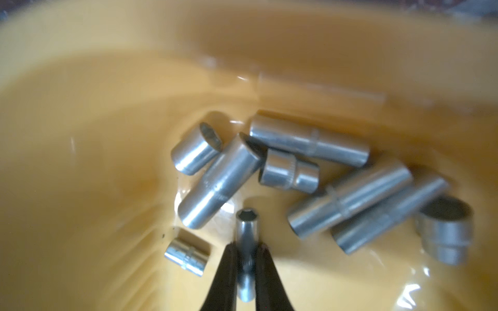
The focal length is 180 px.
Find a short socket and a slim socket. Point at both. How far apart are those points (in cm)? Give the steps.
Short socket: pixel (198, 149), depth ≈ 7.6 cm
Slim socket: pixel (289, 136), depth ≈ 7.2 cm
Difference in the image plane ≈ 3.9 cm
Depth difference = 7.6 - 7.2 = 0.4 cm
Total distance = sqrt(difference in the image plane^2 + depth difference^2) = sqrt(3.9^2 + 0.4^2) = 3.9 cm
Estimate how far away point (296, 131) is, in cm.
7.2
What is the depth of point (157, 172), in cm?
8.8
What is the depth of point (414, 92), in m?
0.068
